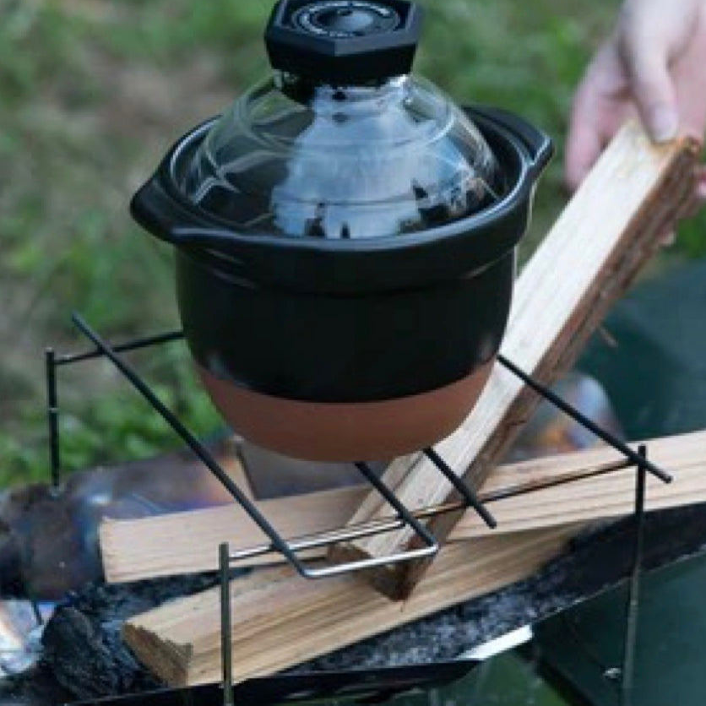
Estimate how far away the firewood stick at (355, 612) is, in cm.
148.7
